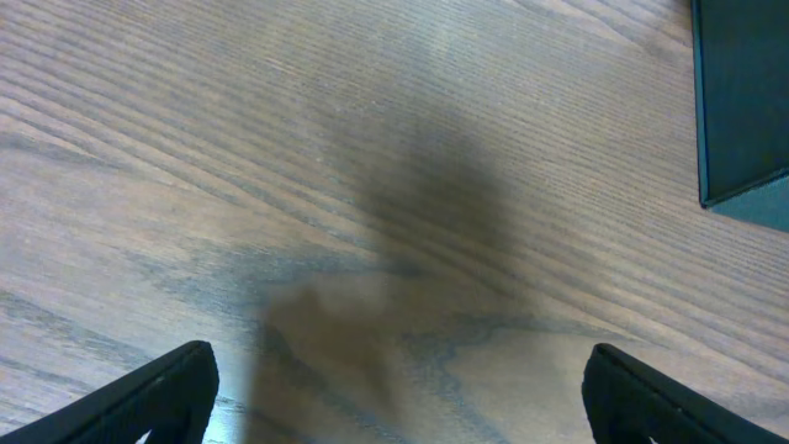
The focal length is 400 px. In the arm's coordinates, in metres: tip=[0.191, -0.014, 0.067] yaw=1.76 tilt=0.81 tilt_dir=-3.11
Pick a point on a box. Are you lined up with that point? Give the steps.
Box: pixel (744, 111)
Where the gripper would land if it went straight down: (363, 364)
Offset right in the picture ≈ 0.195 m
Offset up in the picture ≈ 0.129 m
Picture right, in the arm's axes = (cos(yaw), sin(yaw)) = (cos(1.76), sin(1.76)) = (-0.188, 0.982)
Picture up, in the arm's axes = (-sin(yaw), cos(yaw)) = (-0.982, -0.188)
Move = offset right × picture right + offset up × picture up = 0.195 × (-0.188, 0.982) + 0.129 × (-0.982, -0.188) = (-0.163, 0.167) m
Goal = tip + move = (0.191, -0.014) + (-0.163, 0.167) = (0.028, 0.153) m
Length of the move = √((-0.163)² + 0.167²) = 0.233 m
Lined up (within 0.02 m)? 0.233 ≥ 0.02, so no
